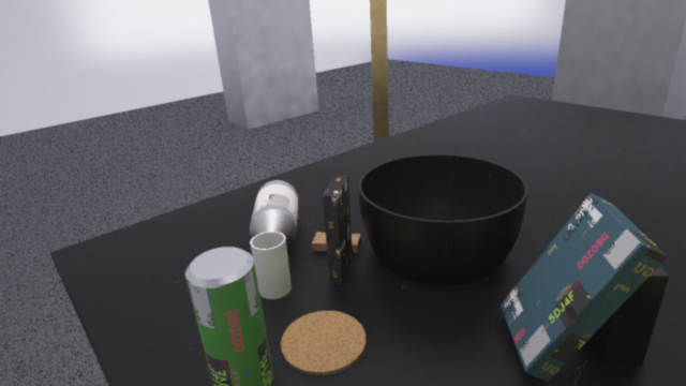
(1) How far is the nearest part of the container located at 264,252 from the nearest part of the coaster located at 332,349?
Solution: about 1.9 inches
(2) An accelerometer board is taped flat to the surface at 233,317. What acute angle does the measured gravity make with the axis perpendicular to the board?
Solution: about 90°
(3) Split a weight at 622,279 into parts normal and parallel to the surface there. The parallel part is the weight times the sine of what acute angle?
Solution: about 90°
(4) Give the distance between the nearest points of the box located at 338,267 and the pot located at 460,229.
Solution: about 0.5 inches
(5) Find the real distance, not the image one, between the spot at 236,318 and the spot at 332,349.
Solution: about 5.1 inches
